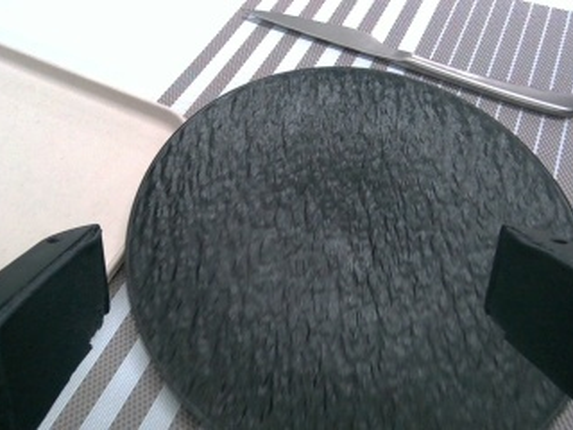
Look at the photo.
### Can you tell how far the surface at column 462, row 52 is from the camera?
27.6 cm.

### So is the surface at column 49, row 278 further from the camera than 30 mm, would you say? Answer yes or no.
Yes.

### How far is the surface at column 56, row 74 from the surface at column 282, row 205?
18.4 cm.

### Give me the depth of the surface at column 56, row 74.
25.0 cm.

